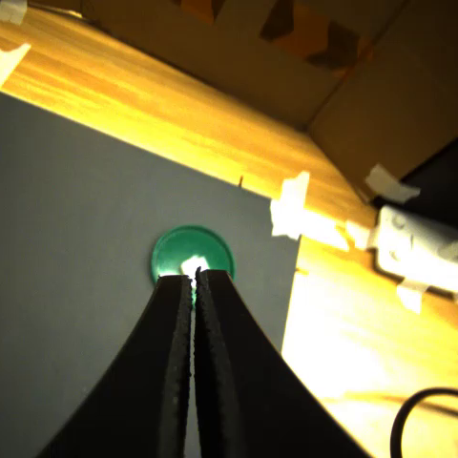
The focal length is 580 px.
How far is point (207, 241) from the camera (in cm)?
48.0
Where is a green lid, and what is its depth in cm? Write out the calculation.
Position in the image: (181, 243)
Edges: (152, 254), (230, 250)
Span in pixels = √((230 - 152)² + (254 - 250)²) = 78 px
Real span ≈ 6.6 cm
Distance = focal length · real span / span in pixels = 580 · 6.6 / 78 = 49.1 cm
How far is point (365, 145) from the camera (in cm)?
50.7
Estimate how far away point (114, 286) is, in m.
0.439
